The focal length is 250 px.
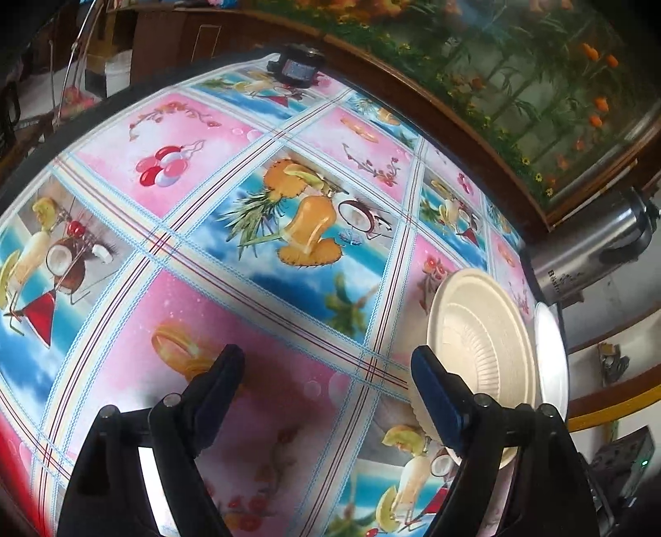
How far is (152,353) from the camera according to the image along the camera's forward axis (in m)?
0.097

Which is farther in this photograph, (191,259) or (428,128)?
(428,128)

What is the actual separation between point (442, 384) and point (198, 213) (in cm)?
15.4

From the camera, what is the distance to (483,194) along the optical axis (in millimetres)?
375

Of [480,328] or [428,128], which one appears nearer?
[480,328]

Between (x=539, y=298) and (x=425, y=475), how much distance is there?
14.73 inches

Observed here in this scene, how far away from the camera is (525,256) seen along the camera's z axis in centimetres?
34.9

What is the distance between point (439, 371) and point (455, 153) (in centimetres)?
109.2

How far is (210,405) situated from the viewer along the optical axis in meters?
0.072

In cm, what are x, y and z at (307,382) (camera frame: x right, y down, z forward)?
(-1.0, 5.3, 12.6)

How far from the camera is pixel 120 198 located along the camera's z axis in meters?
0.114

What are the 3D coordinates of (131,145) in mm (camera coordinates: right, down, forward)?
(-148, -102, 130)

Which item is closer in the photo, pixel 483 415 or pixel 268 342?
pixel 483 415

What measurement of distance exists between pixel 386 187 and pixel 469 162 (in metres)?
0.943

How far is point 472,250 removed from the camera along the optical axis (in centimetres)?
27.0

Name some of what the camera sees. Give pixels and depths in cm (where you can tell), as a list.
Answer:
- small dark jar (295, 68): 23.7 cm
- wooden-framed glass cabinet (495, 82)
- fruit-print cloth (232, 198): 15.2 cm

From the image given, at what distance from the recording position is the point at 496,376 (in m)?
0.169

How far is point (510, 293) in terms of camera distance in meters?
0.279
